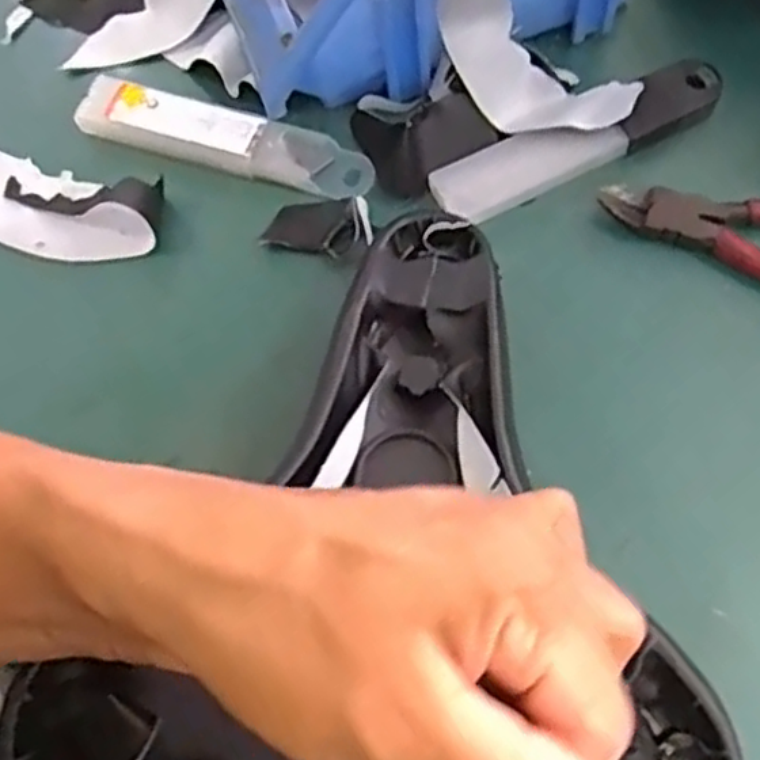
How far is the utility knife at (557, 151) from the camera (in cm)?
35.7
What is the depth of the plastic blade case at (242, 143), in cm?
36.2
